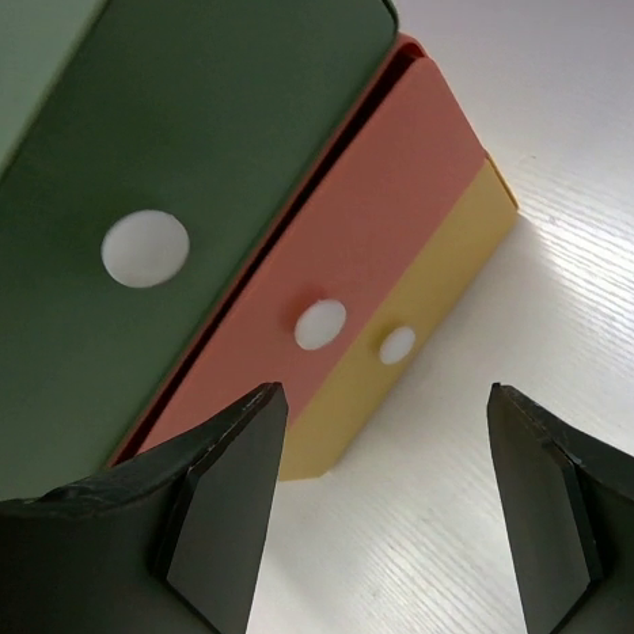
The camera is separated from the green drawer @ [193, 109] by 0.131 m.
Measured from the fingertips, the orange-red drawer @ [417, 154] is 0.099 m away.
The distance separating the small white knob @ [321, 323] from the fingertips is 0.076 m.
To line up with the green drawer @ [193, 109], the gripper must shift left.
